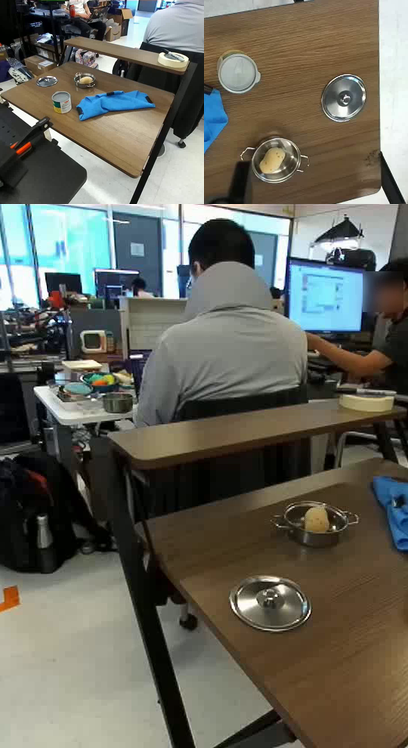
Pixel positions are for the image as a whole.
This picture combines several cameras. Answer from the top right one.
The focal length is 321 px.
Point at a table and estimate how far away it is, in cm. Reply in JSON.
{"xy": [294, 35], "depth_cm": 58.7}
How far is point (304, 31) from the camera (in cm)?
58.8
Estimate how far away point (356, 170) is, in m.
0.733
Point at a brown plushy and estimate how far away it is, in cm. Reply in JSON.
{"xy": [272, 160], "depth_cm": 65.2}
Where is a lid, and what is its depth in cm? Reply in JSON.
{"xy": [344, 97], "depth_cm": 65.4}
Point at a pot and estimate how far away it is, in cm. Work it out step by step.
Pixel: (293, 158)
Opposite edges: (262, 142), (290, 178)
Apparent size = √((290 - 262)² + (178 - 142)²) = 46 px
Real size ≈ 9.9 cm
Depth = focal length × real size / apparent size = 321 × 9.9 / 46 = 69.1 cm
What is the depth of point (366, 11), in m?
0.599
